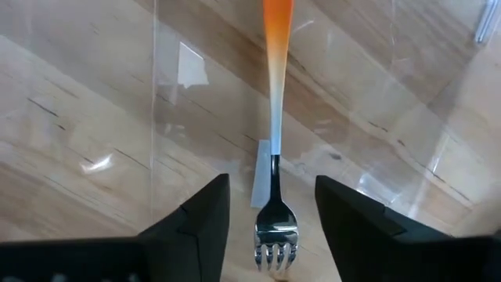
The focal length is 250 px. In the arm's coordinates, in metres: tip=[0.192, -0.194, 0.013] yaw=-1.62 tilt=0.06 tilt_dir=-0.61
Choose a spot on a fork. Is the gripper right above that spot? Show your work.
Fork: pixel (274, 141)
Spot straight below the gripper: (276, 170)
Offset right in the picture ≈ -0.001 m
Offset up in the picture ≈ 0.015 m
Picture right, in the arm's axes = (cos(yaw), sin(yaw)) = (cos(-1.62), sin(-1.62)) = (-0.049, -0.999)
Picture up, in the arm's axes = (-sin(yaw), cos(yaw)) = (0.999, -0.049)
Move = offset right · picture right + offset up · picture up = -0.001 · (-0.049, -0.999) + 0.015 · (0.999, -0.049) = (0.015, 0.000) m
Goal = tip + move = (0.192, -0.194) + (0.015, 0.000) = (0.207, -0.194) m
Length of the move = √(0.015² + 0.000²) = 0.015 m
Lined up (within 0.02 m)? 0.015 < 0.02, so yes
